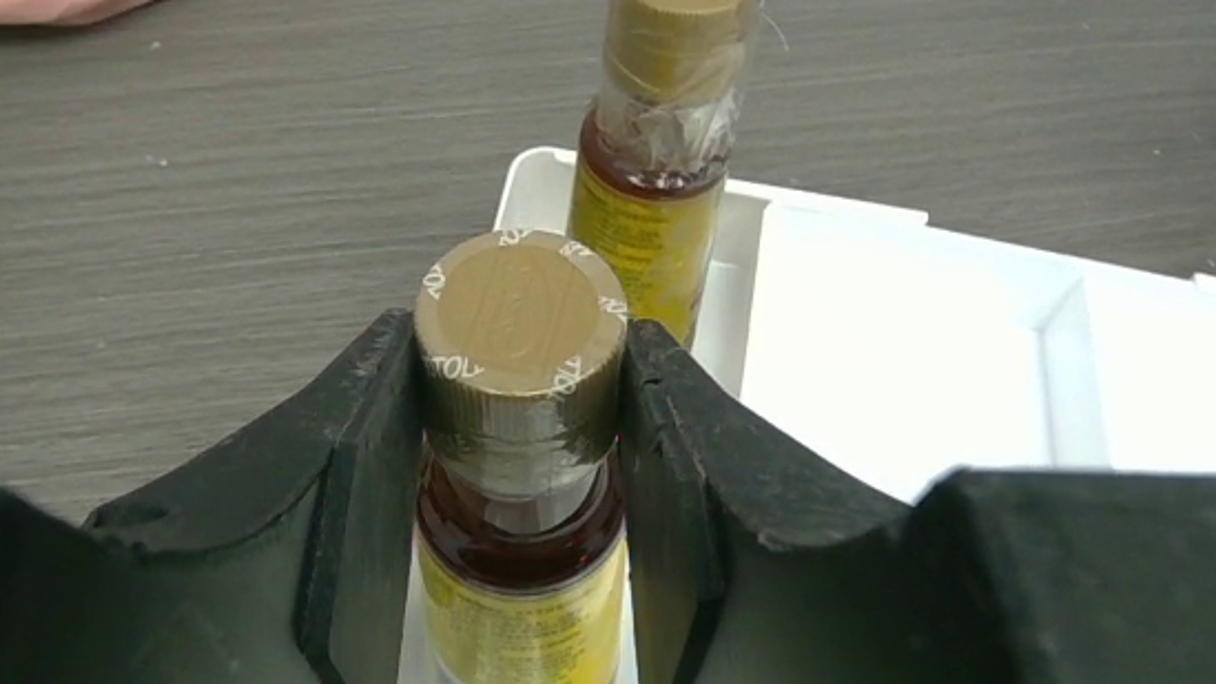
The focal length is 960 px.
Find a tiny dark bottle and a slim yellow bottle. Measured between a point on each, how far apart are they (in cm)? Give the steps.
Tiny dark bottle: at (523, 299), depth ≈ 12.6 cm
Slim yellow bottle: at (661, 120), depth ≈ 20.6 cm
Offset in the image plane ≈ 4.3 cm
Depth offset = 20.6 - 12.6 = 8.0 cm
Distance = √(offset in the image plane² + depth offset²) = √(4.3² + 8.0²) = 9.1 cm
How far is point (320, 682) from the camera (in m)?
0.079
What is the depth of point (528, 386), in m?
0.117
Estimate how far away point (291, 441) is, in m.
0.093
